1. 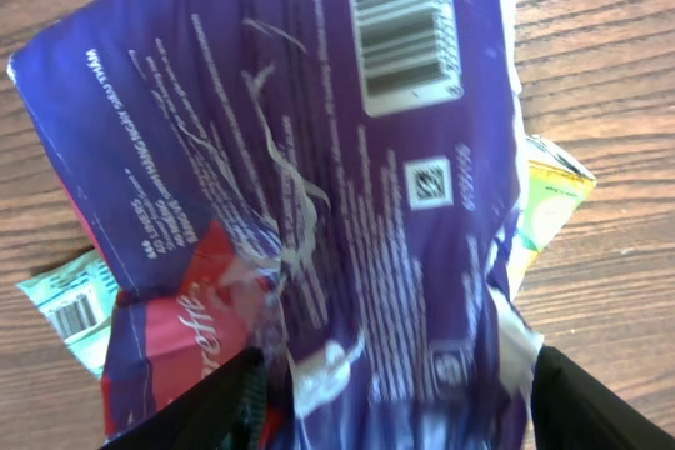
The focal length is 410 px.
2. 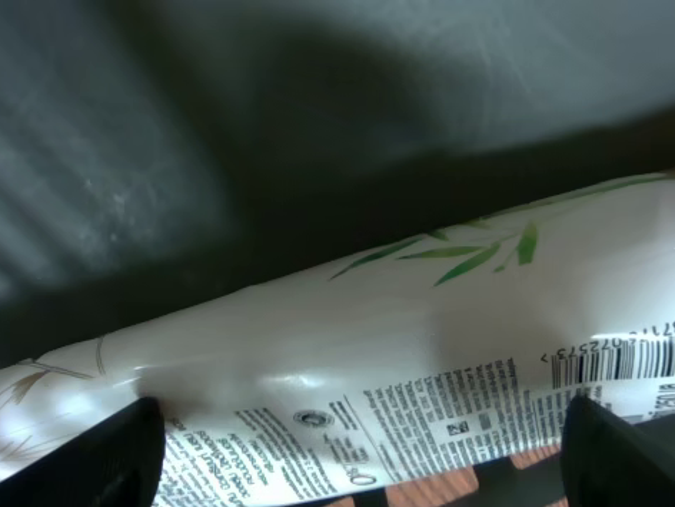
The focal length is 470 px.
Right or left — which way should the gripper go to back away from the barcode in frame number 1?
right
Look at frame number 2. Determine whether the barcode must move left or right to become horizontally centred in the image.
left
